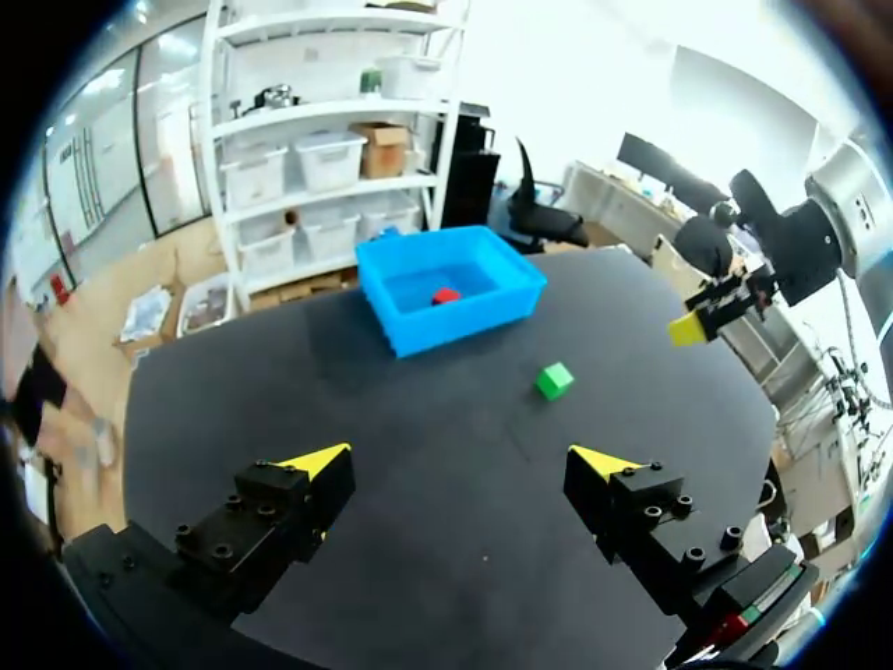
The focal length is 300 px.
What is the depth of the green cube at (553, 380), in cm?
36.5
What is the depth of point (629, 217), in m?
2.374
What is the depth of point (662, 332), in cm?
50.0
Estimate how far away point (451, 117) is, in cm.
111.2
